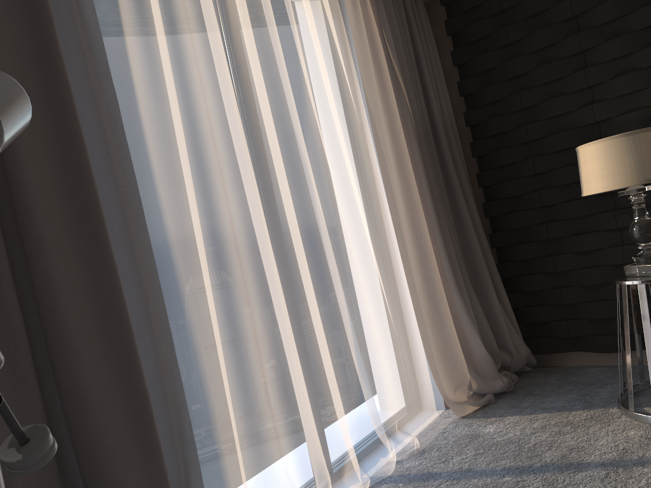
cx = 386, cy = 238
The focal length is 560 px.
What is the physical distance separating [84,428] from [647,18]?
9.82ft

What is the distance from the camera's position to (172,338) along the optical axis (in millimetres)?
1569

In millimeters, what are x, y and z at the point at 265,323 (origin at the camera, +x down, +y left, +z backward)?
(304, 433, -1992)

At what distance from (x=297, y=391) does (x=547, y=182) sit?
204cm

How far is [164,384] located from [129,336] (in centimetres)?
19

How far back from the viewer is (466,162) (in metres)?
3.72

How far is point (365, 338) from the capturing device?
250cm

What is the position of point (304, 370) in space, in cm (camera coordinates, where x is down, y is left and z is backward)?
(51, 32, -216)

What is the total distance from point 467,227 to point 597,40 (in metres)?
1.24

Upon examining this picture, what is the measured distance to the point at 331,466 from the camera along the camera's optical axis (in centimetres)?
217

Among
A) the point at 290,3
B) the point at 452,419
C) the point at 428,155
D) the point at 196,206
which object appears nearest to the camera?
the point at 196,206

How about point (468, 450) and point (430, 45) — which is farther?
point (430, 45)

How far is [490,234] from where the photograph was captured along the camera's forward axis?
358 centimetres

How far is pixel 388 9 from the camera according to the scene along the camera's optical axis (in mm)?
3191

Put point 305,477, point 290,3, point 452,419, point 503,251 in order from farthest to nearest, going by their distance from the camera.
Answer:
point 503,251 > point 452,419 > point 290,3 > point 305,477

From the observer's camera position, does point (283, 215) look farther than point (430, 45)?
No

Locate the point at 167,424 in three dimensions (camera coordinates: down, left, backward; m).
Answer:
(0.49, 0.57, -1.46)

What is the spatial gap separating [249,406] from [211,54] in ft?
4.03

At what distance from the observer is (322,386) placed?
2155 mm

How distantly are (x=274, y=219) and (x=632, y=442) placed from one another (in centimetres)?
168

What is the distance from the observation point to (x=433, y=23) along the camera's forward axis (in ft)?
12.3

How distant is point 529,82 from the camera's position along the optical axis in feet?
10.9

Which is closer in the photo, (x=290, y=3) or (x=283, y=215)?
(x=283, y=215)
